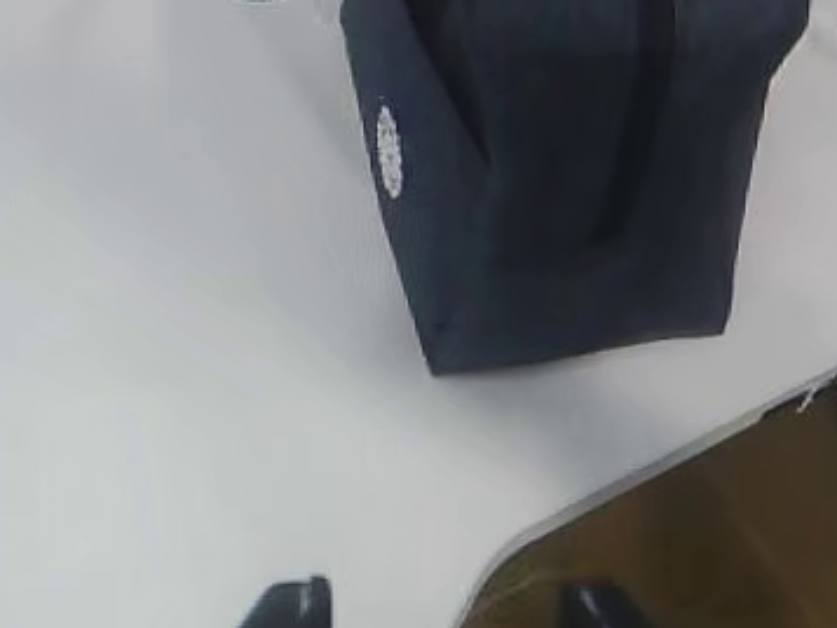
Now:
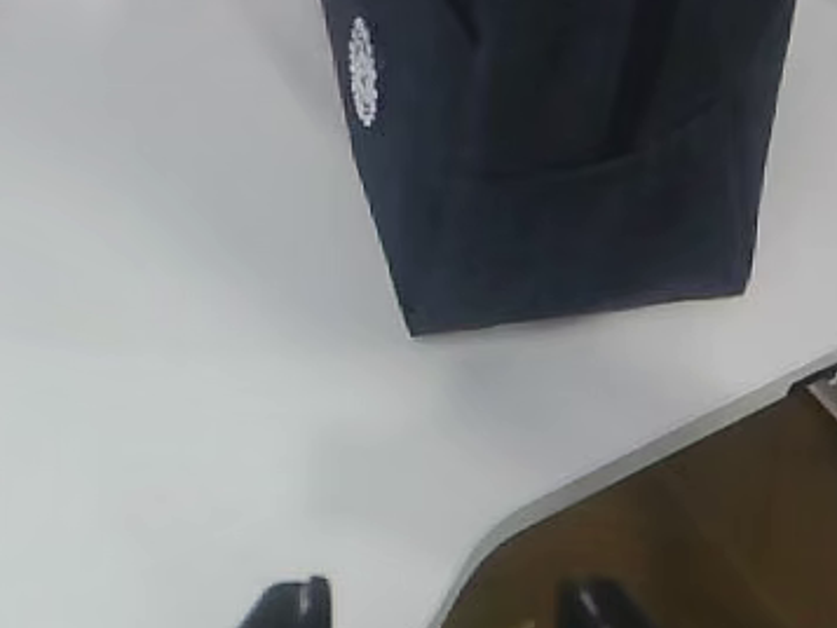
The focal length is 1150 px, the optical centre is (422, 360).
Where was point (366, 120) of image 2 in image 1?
[392, 193]
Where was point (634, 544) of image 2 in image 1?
[640, 500]
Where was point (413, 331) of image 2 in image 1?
[434, 372]
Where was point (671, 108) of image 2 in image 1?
[655, 202]
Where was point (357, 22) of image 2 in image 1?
[384, 109]
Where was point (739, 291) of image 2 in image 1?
[719, 331]
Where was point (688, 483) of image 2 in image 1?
hidden
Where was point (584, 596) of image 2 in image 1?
on the gripper
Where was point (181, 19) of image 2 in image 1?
[224, 70]
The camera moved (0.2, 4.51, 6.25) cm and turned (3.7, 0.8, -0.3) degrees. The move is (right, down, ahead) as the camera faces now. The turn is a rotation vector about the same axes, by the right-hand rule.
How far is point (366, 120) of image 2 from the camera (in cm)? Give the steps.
Match in image 1: (392, 193)
Lens distortion: small
Corrected for the turn = (392, 193) rotated by (-3.7, -0.8, 0.3) degrees = (377, 268)
Parallax in y = 268 - 120 = 148 px
Pixels from centre = 268 - 360 = -92 px
Depth = (focal length * move down - pixels from centre * move ahead) / parallax = (1150 * 4.51 - (-92) * 6.25) / 148 = (5186.5 - (-575)) / 148 = 5761.5 / 148 = 38.9 cm
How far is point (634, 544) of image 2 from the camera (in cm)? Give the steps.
Match in image 1: (640, 500)
Lens distortion: small
Corrected for the turn = (640, 500) rotated by (-3.7, -0.8, 0.3) degrees = (625, 577)
Parallax in y = 577 - 544 = 33 px
Pixels from centre = 577 - 360 = 217 px
Depth = (focal length * move down - pixels from centre * move ahead) / parallax = (1150 * 4.51 - 217 * 6.25) / 33 = (5186.5 - 1356.25) / 33 = 3830.25 / 33 = 116.1 cm
